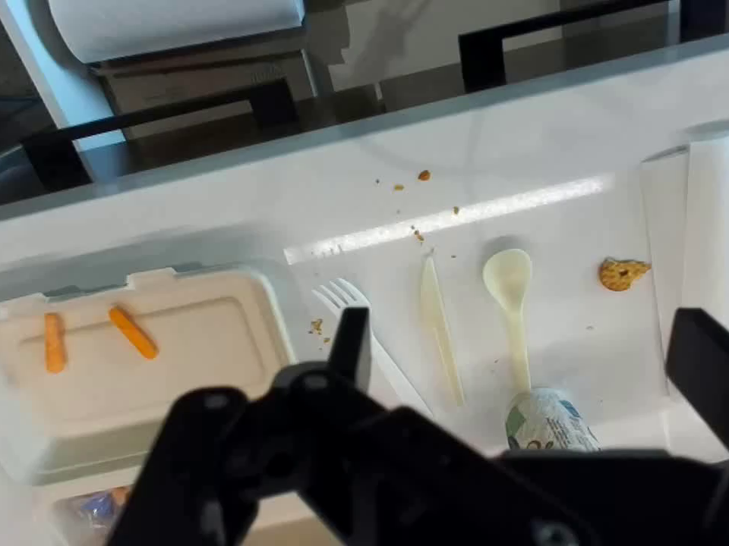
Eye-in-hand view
Weighing the spot at pixel (162,279) against the spot at pixel (503,368) for camera distance, the nearer is the spot at pixel (162,279).
The estimated depth of the spot at pixel (594,29) from the camera is 46.1 cm.
Seen from the camera, the spot at pixel (47,353) lies further off than the spot at pixel (245,473) by about 29.8 cm.
Relative to the camera, the spot at pixel (254,311) sits at a depth of 41.0 cm.
The spot at pixel (430,282) appears at a camera distance of 40.6 cm.
The Euclidean distance from the spot at pixel (594,29) to the spot at pixel (430,282) measures 26.6 cm.
